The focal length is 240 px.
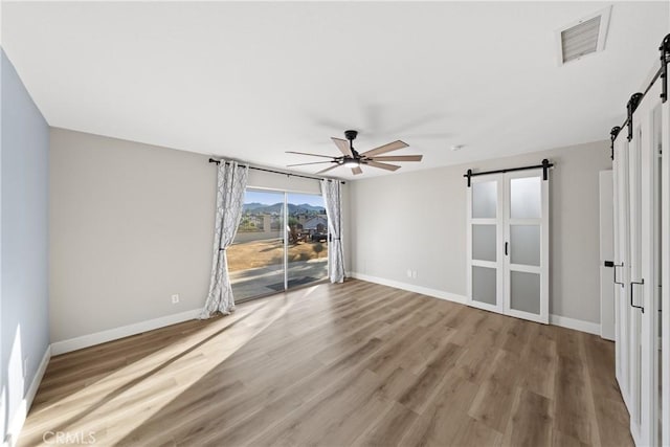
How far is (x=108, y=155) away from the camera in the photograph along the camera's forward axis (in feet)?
9.96

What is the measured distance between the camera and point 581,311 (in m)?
3.32

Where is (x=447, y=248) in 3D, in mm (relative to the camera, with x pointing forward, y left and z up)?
(4629, -2146, -479)

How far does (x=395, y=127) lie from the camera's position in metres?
2.71

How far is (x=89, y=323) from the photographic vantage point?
292 centimetres

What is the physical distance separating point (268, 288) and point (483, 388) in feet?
12.5

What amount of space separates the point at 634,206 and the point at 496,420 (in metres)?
1.82

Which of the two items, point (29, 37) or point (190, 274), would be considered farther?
point (190, 274)

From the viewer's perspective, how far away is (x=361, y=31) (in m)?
1.35

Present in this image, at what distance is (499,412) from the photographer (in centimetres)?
190

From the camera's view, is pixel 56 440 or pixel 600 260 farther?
pixel 600 260

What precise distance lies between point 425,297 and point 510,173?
2.61 metres

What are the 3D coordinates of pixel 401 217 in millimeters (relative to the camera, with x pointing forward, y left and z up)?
(5320, -1457, 138)

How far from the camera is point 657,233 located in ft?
4.42

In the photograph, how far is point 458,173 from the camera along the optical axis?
4449 millimetres

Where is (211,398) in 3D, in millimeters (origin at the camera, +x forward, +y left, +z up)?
(2072, 1050, -1492)

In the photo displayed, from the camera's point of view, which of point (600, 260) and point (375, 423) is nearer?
point (375, 423)

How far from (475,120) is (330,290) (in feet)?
13.0

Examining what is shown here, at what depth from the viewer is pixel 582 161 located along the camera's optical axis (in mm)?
3316

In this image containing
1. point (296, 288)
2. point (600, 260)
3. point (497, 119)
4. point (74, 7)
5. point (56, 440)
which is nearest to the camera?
point (74, 7)

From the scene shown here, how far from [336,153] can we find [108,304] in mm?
3611

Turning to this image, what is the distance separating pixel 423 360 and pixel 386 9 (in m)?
2.98

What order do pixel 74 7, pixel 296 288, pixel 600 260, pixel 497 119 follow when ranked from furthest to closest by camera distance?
pixel 296 288
pixel 600 260
pixel 497 119
pixel 74 7
